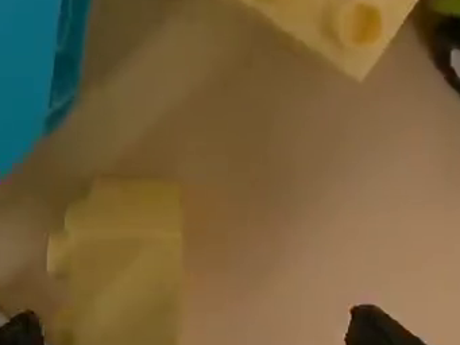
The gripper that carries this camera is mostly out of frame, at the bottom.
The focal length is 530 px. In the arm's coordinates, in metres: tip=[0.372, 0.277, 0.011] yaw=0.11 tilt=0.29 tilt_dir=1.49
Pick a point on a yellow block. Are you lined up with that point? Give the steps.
Yellow block: at (124, 324)
Where the gripper would land: (190, 266)
Gap right in the picture ~ -0.014 m
Gap up in the picture ~ 0.002 m
Picture right, in the arm's axes = (cos(yaw), sin(yaw)) = (cos(0.11), sin(0.11)) = (0.994, 0.110)
Picture up, in the arm's axes = (-sin(yaw), cos(yaw)) = (-0.110, 0.994)
Move = gap right * picture right + gap up * picture up = -0.014 * (0.994, 0.110) + 0.002 * (-0.110, 0.994) = (-0.014, 0.000) m
Target = tip + move = (0.372, 0.277) + (-0.014, 0.000) = (0.358, 0.277) m
Distance to move = sqrt((-0.014)**2 + 0.000**2) = 0.014 m
Lined up (within 0.02 m)? 0.014 < 0.02, so yes
